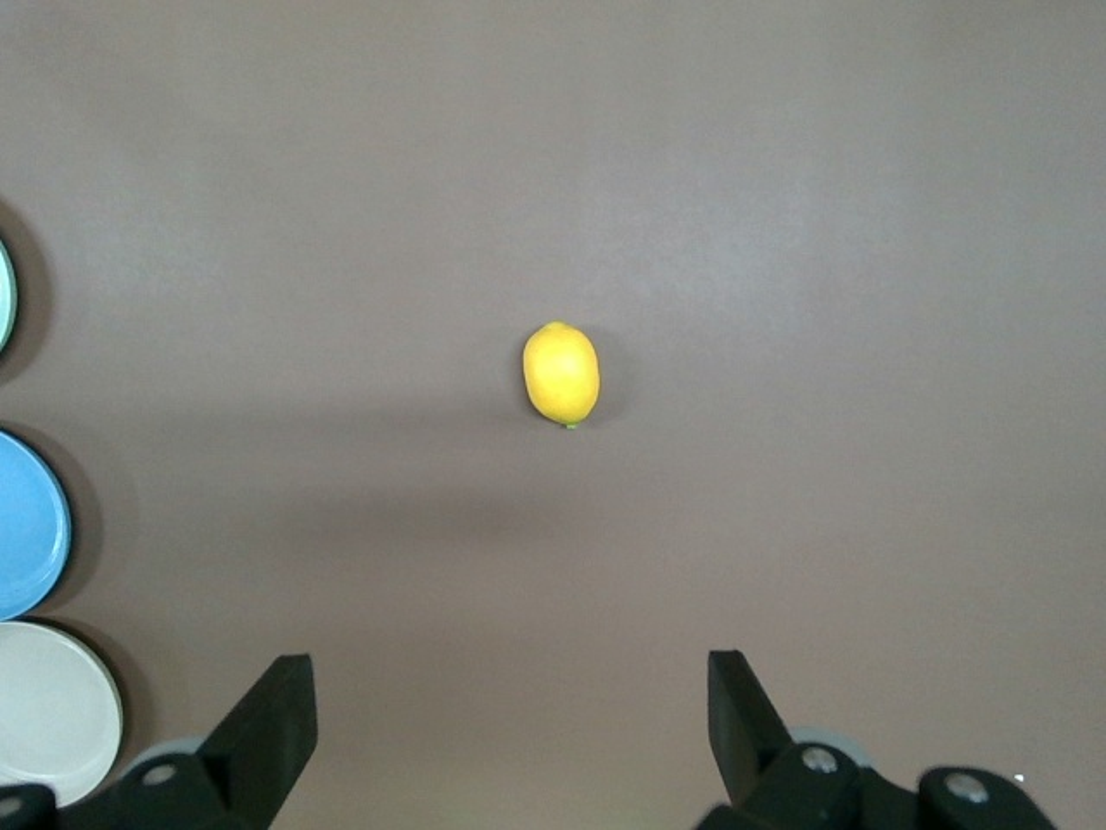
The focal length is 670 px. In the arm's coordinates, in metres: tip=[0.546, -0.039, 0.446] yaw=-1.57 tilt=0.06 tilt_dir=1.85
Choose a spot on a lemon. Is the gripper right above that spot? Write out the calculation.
Lemon: pixel (559, 355)
Where the gripper would land: (570, 423)
Gap right in the picture ~ -0.008 m
Gap up in the picture ~ 0.058 m
Picture right, in the arm's axes = (cos(yaw), sin(yaw)) = (cos(-1.57), sin(-1.57)) = (0.001, -1.000)
Picture up, in the arm's axes = (-sin(yaw), cos(yaw)) = (1.000, 0.001)
Move = gap right * picture right + gap up * picture up = -0.008 * (0.001, -1.000) + 0.058 * (1.000, 0.001) = (0.058, 0.008) m
Goal = tip + move = (0.546, -0.039) + (0.058, 0.008) = (0.604, -0.031) m
Length of the move = sqrt(0.058**2 + 0.008**2) = 0.059 m
Lined up (within 0.02 m)? 0.059 >= 0.02, so no
